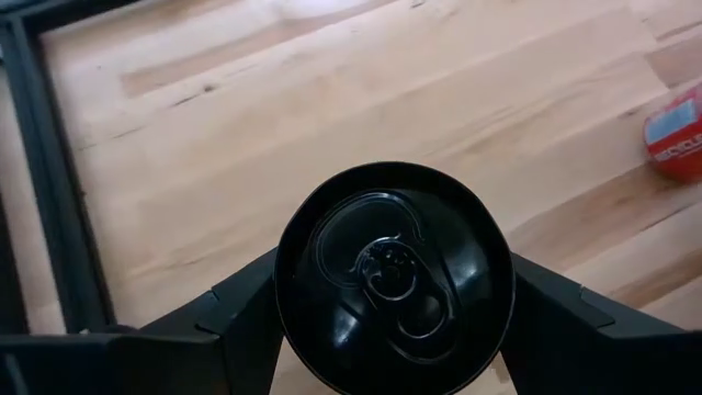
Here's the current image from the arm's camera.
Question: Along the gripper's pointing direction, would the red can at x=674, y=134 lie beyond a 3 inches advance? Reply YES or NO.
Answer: YES

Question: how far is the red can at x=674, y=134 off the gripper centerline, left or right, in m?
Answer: right by 0.220 metres

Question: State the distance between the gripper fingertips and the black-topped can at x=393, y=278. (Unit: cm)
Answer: 2.6 centimetres

